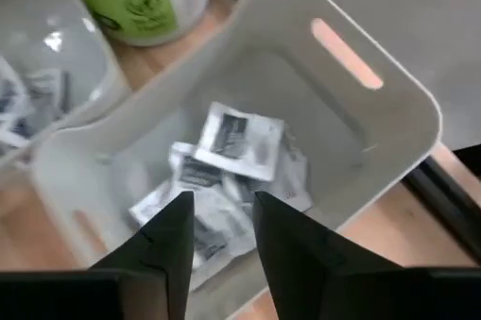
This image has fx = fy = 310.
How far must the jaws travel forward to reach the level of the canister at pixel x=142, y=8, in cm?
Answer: The canister at pixel x=142, y=8 is 14.0 cm ahead.
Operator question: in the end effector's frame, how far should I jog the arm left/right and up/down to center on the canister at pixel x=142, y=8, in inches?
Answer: Move the gripper 2.0 in left and 2.9 in up.
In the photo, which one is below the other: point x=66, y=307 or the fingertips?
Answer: Point x=66, y=307 appears below the fingertips in the photo.
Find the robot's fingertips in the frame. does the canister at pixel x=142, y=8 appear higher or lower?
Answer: The canister at pixel x=142, y=8 is higher in the frame.
